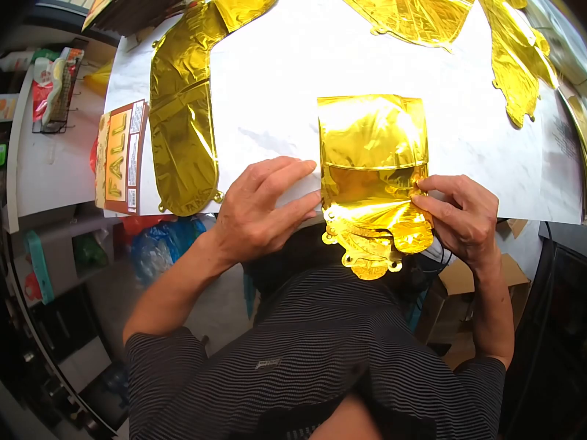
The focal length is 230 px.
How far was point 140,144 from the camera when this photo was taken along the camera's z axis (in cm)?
30.1

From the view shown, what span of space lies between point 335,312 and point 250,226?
183 millimetres

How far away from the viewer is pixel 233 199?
0.235 metres

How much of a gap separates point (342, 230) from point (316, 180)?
6.8 cm

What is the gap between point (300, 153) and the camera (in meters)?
0.263

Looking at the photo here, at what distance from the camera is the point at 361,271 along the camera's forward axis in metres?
0.228

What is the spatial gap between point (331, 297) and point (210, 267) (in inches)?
7.52

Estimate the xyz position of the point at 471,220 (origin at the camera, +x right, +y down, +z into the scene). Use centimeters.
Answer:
(18.9, -0.3, 18.6)

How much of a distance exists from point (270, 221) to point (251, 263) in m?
0.323

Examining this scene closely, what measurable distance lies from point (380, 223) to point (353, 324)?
0.132 metres

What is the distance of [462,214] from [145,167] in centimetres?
45.0

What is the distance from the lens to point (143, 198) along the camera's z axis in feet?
1.054

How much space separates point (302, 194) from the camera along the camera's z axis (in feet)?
0.895

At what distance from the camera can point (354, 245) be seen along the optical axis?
0.245 m

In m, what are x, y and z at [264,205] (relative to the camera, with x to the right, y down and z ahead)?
(-0.028, -0.014, 0.218)

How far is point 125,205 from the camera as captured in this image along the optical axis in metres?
0.322

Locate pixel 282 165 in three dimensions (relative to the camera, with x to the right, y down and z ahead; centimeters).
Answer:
(-1.0, -5.3, 21.7)

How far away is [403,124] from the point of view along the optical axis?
8.78 inches
